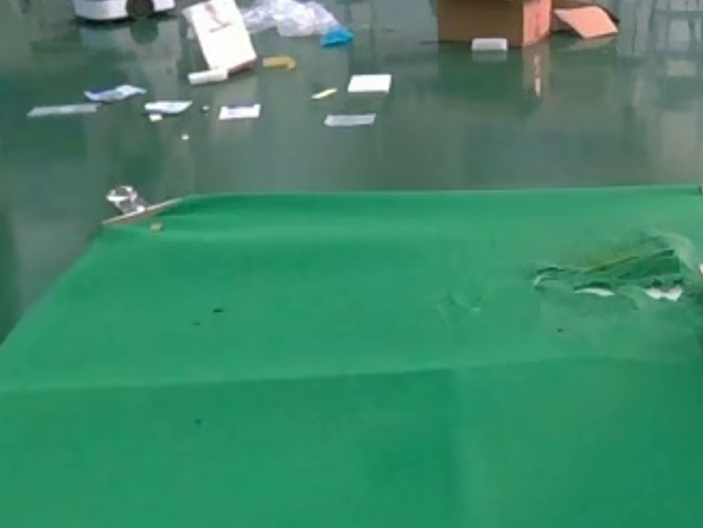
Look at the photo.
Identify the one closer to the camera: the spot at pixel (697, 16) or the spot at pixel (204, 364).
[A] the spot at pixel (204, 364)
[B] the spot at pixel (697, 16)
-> [A]
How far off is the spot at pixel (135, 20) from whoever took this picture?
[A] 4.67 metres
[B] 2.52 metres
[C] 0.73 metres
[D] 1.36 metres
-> [A]
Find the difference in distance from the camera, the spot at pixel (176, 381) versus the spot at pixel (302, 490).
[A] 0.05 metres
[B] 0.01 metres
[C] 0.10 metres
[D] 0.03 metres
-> [C]
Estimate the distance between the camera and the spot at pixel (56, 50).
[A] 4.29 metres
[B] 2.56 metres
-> [A]
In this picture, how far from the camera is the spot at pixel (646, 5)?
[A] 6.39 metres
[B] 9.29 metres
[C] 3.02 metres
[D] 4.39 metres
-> [D]
